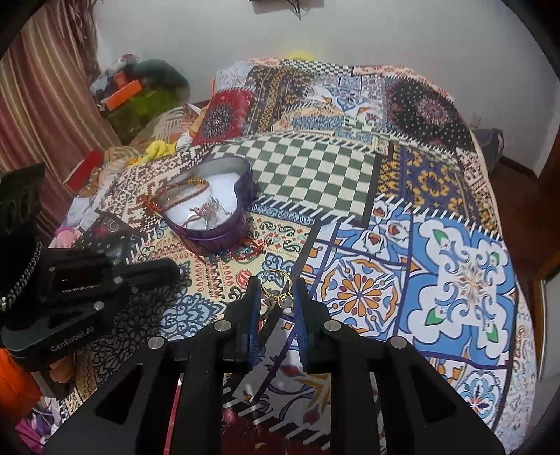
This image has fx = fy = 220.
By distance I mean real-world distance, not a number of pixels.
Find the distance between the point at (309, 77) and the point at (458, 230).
572 millimetres
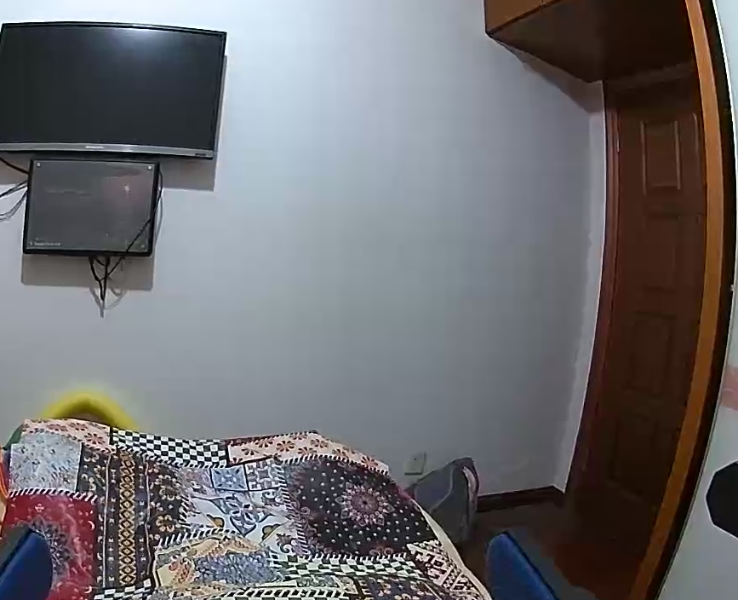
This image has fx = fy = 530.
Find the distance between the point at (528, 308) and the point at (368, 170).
882 millimetres
